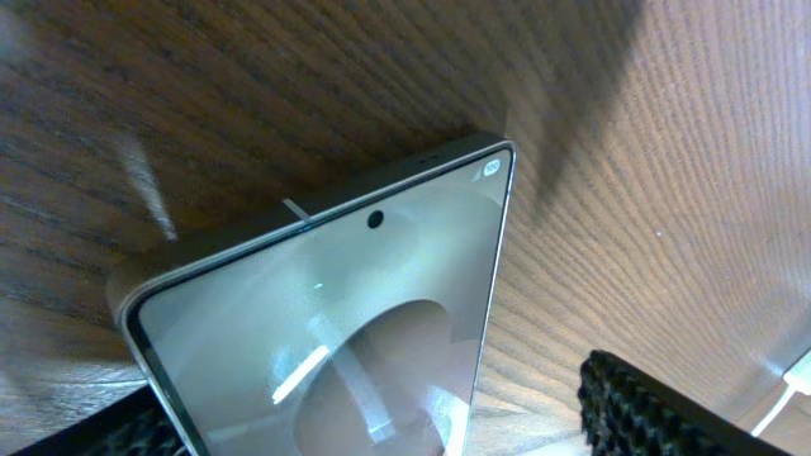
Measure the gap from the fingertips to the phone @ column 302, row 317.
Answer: The phone @ column 302, row 317 is 30 mm away.
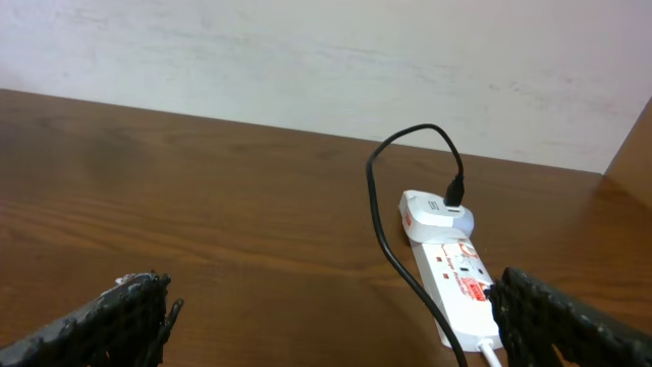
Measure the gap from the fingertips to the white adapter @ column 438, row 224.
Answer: The white adapter @ column 438, row 224 is 266 mm away.
